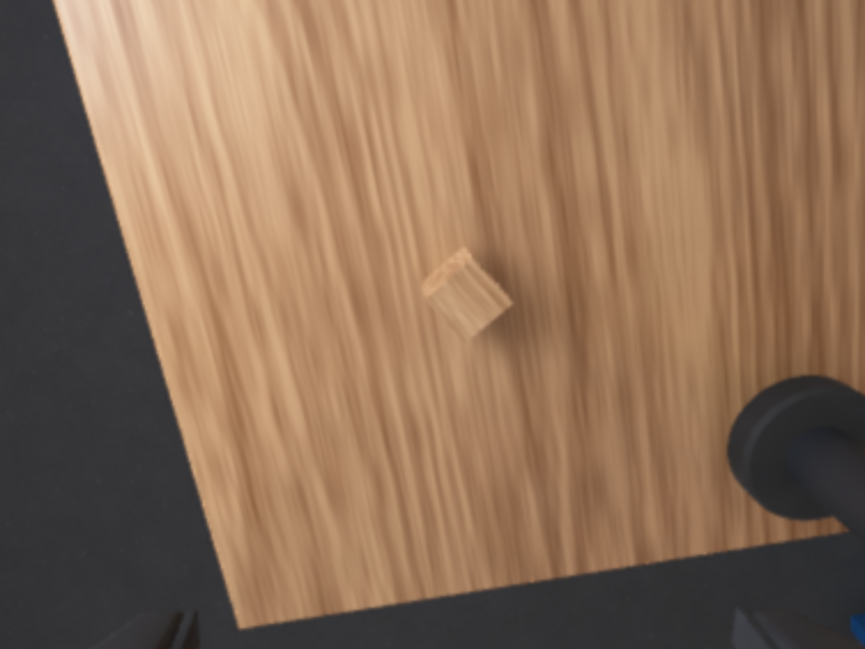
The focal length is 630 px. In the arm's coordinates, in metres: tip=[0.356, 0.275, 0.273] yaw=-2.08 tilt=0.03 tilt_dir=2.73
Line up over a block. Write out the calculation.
Block: pixel (465, 295)
Spot straight below the gripper: (394, 224)
Offset right in the image ≈ 0.037 m
Offset up in the image ≈ -0.033 m
Image right, in the arm's axes = (cos(yaw), sin(yaw)) = (cos(-2.08), sin(-2.08)) = (-0.487, -0.873)
Image up, in the arm's axes = (-sin(yaw), cos(yaw)) = (0.873, -0.487)
Move = offset right × image right + offset up × image up = 0.037 × (-0.487, -0.873) + (-0.033) × (0.873, -0.487) = (-0.047, -0.016) m
New position = tip + move = (0.356, 0.275) + (-0.047, -0.016) = (0.309, 0.259) m
Length of the move = √((-0.047)² + (-0.016)²) = 0.050 m
Lined up before the move (within 0.02 m)? 0.050 ≥ 0.02, so no
